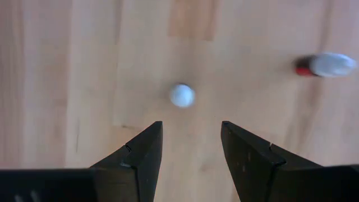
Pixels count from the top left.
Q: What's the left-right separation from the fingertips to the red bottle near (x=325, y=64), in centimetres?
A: right 10.1
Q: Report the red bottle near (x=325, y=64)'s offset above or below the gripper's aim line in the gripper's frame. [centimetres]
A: up 3.3
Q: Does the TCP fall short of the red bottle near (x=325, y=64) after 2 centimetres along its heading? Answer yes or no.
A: yes
